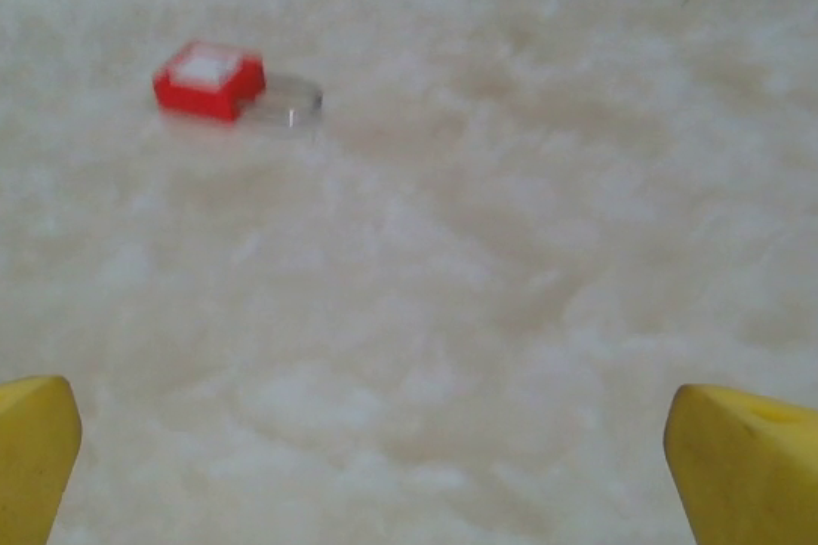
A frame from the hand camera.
Before grasping the white label, does the gripper need to go left?
=> yes
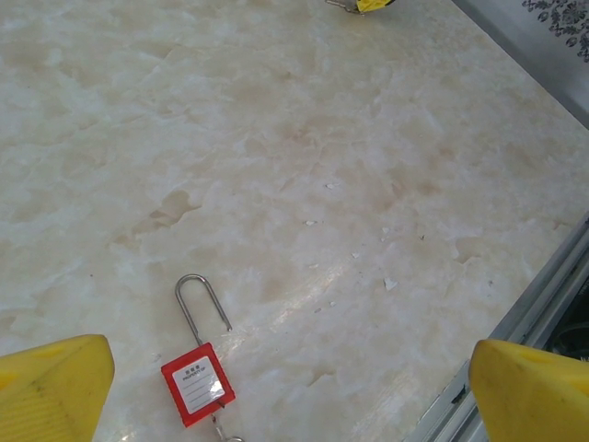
Before grasping the white label, does the gripper need to go left?
=> yes
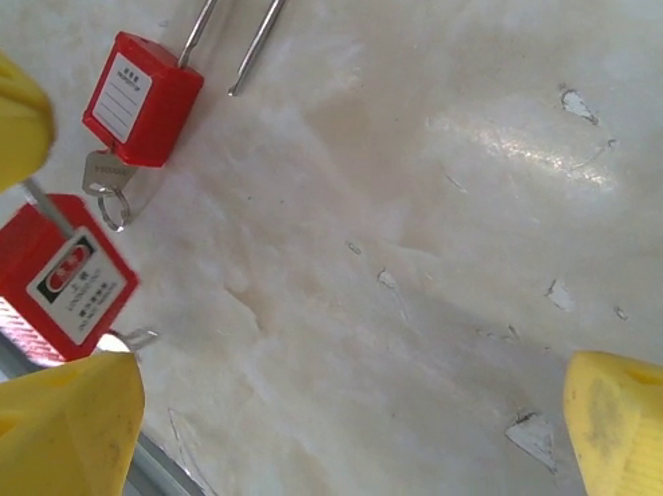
Before grasping the key at pixel column 105, row 173, does the gripper need to go left?
=> yes
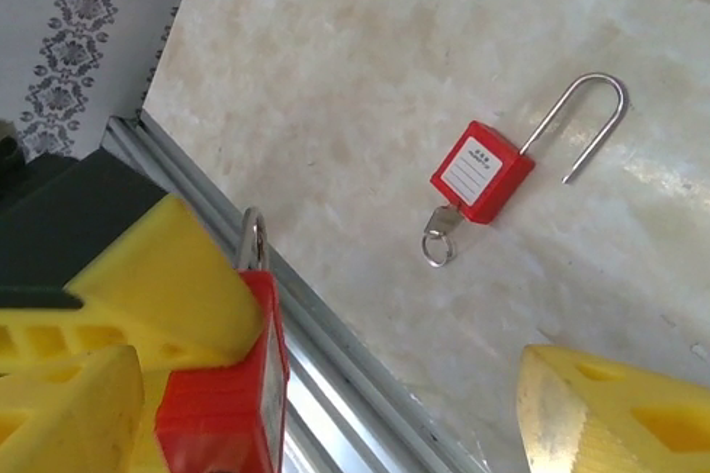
Before grasping the padlock at pixel column 485, row 167, does the gripper need to go left?
=> no
